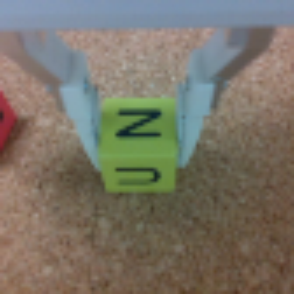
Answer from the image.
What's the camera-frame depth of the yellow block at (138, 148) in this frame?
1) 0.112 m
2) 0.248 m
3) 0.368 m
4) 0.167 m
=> 4
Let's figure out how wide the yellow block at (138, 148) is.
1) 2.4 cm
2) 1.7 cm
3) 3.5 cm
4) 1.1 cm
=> 3
